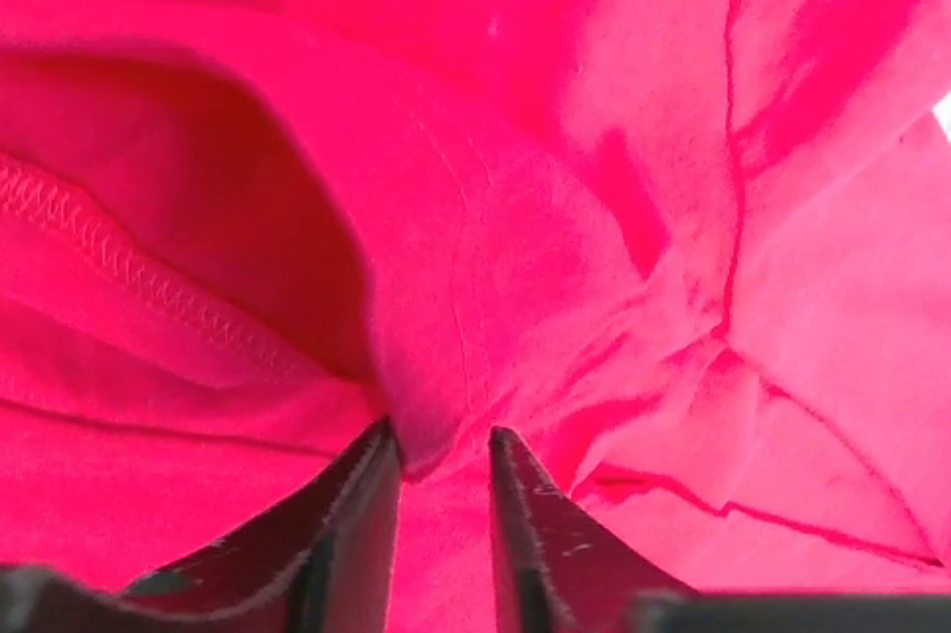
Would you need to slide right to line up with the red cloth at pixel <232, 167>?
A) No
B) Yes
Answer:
A
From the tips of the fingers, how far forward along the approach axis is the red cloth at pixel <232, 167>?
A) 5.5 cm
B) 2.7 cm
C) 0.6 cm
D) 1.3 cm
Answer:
B
